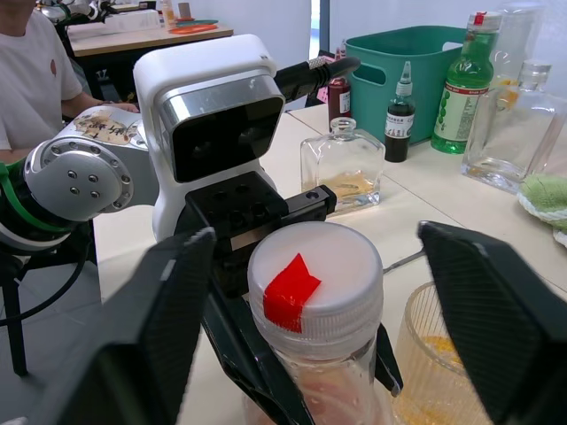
**Quick check: the cap at 315,294 wider than 60 mm? Answer in JSON.**
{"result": false}

**Range to the cap at 315,294 (millimetres)? Answer in JSON.**
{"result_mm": 90}

